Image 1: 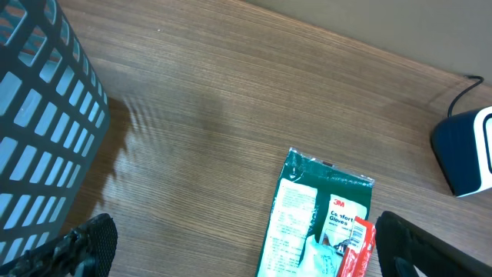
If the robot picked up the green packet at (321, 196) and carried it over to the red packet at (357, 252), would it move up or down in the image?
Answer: Down
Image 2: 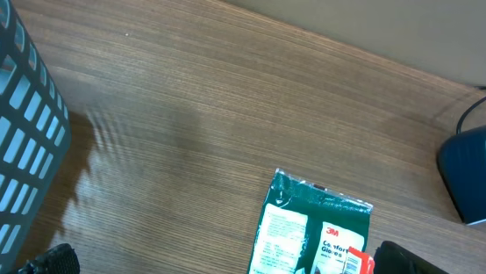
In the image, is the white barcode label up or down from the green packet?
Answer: Down
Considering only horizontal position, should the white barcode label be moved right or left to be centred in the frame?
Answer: Left
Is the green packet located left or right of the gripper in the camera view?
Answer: Right
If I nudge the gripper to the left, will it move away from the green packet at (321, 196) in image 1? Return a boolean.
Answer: True
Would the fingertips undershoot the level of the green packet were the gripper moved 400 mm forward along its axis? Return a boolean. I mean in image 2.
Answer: False
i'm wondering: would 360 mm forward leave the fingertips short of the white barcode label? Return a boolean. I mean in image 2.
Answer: False
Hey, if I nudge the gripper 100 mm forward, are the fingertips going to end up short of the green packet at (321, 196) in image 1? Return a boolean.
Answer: True
